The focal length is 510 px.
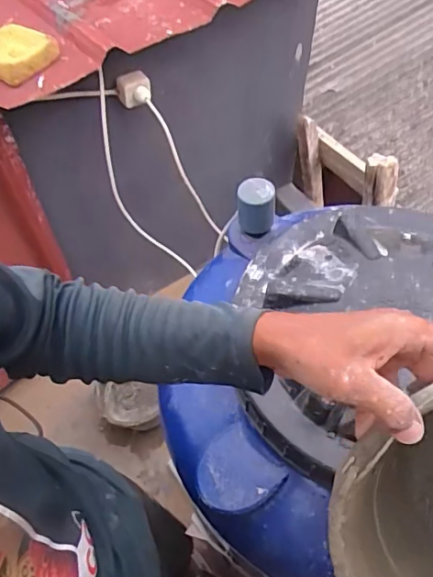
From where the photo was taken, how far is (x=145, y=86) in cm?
115.7

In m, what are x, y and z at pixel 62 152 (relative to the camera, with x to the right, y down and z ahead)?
(-0.346, -0.301, 1.207)

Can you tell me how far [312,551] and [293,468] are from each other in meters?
0.098

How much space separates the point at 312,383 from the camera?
337 millimetres

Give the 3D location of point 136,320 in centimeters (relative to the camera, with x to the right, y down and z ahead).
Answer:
(-6.4, 2.8, 41.5)

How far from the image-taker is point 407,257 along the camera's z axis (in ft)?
2.249

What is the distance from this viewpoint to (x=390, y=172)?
4.437 ft

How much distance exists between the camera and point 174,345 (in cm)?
39.6

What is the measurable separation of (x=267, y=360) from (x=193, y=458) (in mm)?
376

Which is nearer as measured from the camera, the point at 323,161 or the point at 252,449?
the point at 252,449

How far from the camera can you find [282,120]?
61.33 inches

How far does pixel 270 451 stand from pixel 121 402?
0.919 meters

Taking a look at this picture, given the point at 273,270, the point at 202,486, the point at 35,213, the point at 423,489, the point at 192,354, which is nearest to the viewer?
the point at 192,354

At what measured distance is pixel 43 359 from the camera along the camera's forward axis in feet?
1.466

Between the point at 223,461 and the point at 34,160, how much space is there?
0.874 m

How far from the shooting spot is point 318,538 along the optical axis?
581 mm

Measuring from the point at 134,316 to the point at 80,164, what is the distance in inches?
35.41

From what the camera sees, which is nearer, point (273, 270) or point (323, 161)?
point (273, 270)

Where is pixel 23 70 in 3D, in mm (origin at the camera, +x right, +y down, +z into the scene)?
(-366, -410, 1032)

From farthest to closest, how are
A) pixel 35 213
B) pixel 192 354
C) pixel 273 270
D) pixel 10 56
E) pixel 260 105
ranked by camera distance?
pixel 260 105
pixel 35 213
pixel 10 56
pixel 273 270
pixel 192 354

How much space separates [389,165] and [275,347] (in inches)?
44.09

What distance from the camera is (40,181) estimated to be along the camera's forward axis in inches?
48.66
